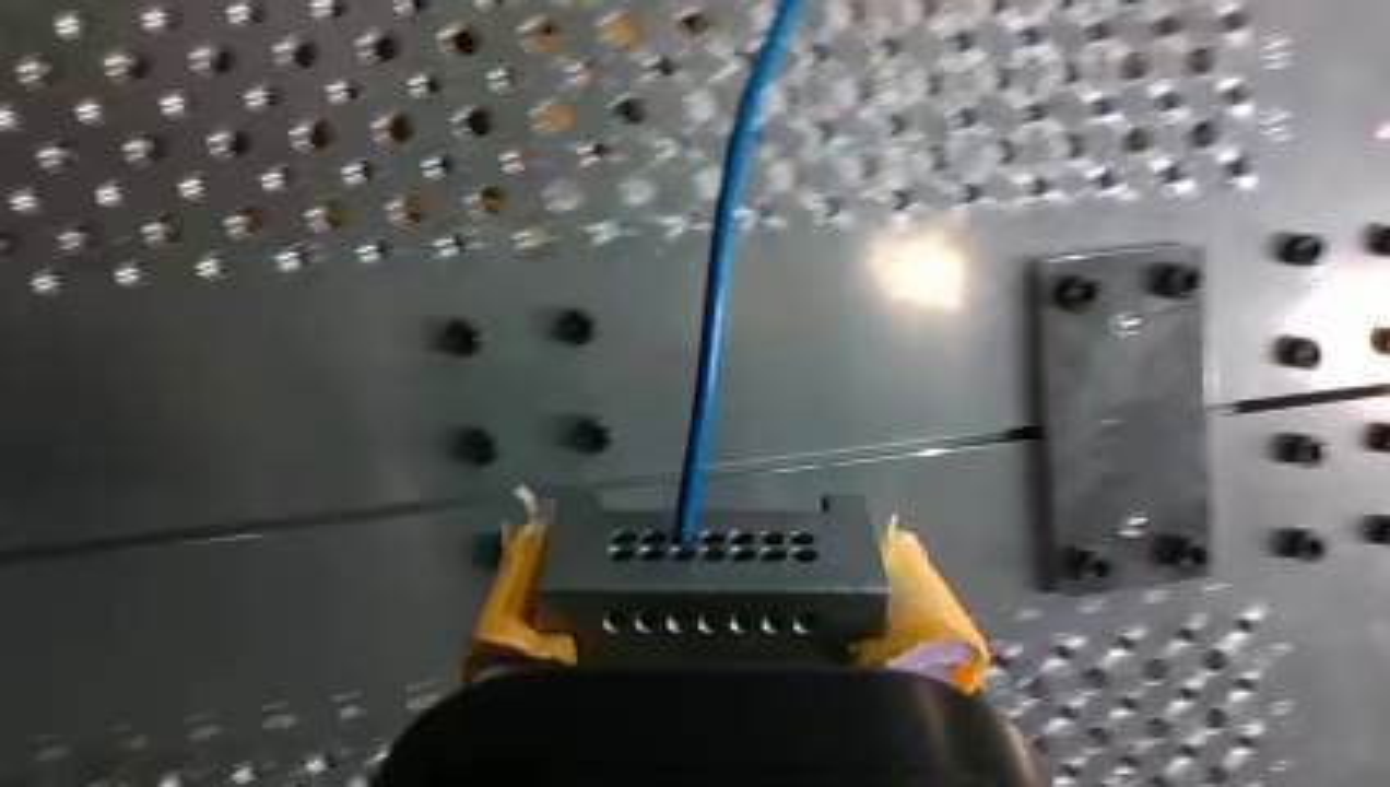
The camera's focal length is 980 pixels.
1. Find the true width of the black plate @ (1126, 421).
5 cm
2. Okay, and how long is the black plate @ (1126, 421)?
10 cm
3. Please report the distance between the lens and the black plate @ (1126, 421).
29 cm
